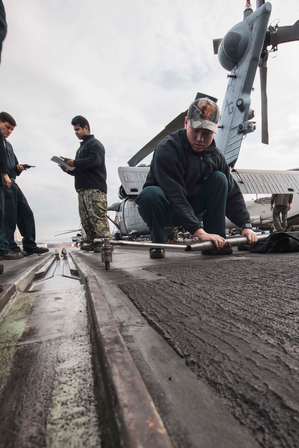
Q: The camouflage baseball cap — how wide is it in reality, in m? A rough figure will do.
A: approximately 0.2 meters
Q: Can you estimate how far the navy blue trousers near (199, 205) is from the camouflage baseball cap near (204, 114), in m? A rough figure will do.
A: approximately 0.6 meters
